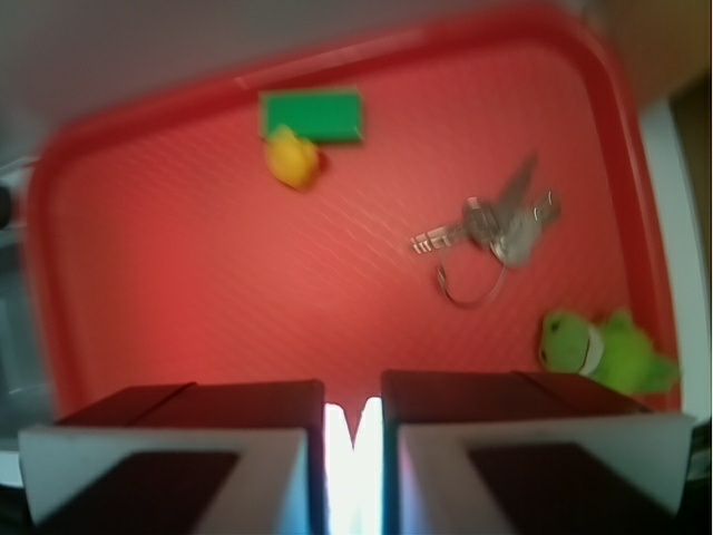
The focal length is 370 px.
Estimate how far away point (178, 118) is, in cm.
24.4
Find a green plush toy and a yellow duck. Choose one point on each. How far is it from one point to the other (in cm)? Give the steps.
Green plush toy: at (615, 353), depth ≈ 19.3 cm
Yellow duck: at (293, 156), depth ≈ 21.3 cm
Offset in the image plane ≈ 21.2 cm
Depth offset = 21.3 - 19.3 = 2.0 cm
Total distance = √(offset in the image plane² + depth offset²) = √(21.2² + 2.0²) = 21.3 cm
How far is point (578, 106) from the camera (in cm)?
21.9
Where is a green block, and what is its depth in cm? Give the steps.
Position in the image: (323, 116)
Opposite edges: (261, 117), (362, 114)
Span in the image = √((362 - 261)² + (117 - 114)²) = 101 px
Physical span ≈ 6.2 cm
Depth = focal length · physical span / span in the image = 370 · 6.2 / 101 = 22.7 cm
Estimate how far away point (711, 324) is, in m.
0.215
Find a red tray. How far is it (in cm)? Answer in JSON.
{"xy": [179, 266], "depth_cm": 24.7}
